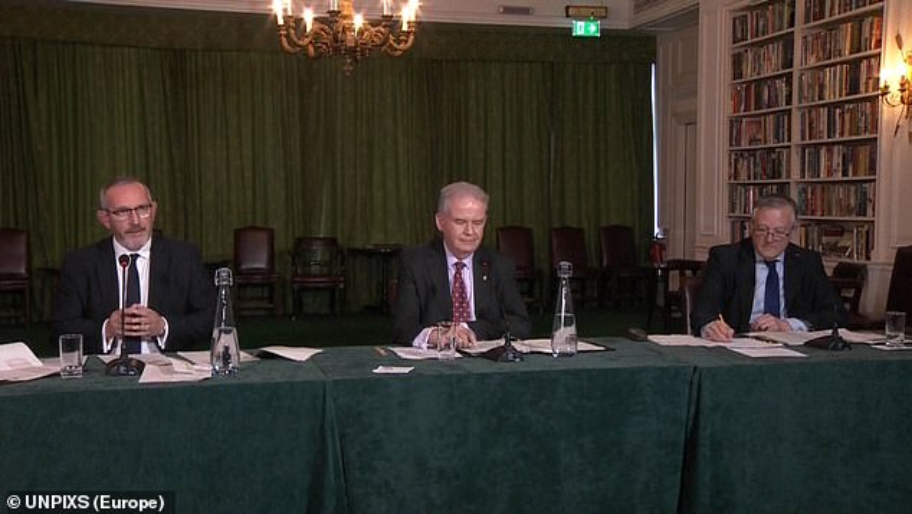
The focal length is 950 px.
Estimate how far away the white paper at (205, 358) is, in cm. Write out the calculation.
Edge pixels: (182, 357), (258, 358)
Physical size ≈ 27.1 cm
Size in pixels = √((258 − 182)² + (358 − 357)²) = 76 px
Distance = focal length × physical size ÷ size in pixels = 950 × 27.1 ÷ 76 = 338.8 cm
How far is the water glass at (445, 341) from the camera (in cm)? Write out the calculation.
Edge pixels: (443, 321), (447, 359)
Physical size ≈ 13.7 cm
Size in pixels = √((447 − 443)² + (359 − 321)²) = 38 px
Distance = focal length × physical size ÷ size in pixels = 950 × 13.7 ÷ 38 = 342.5 cm
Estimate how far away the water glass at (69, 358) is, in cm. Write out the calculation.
Edge pixels: (70, 334), (72, 377)
Physical size ≈ 13.7 cm
Size in pixels = √((72 − 70)² + (377 − 334)²) = 43 px
Distance = focal length × physical size ÷ size in pixels = 950 × 13.7 ÷ 43 = 302.7 cm
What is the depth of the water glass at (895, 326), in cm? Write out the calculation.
Edge pixels: (896, 311), (894, 347)
Physical size ≈ 14.0 cm
Size in pixels = √((896 − 894)² + (347 − 311)²) = 36 px
Distance = focal length × physical size ÷ size in pixels = 950 × 14.0 ÷ 36 = 369.4 cm
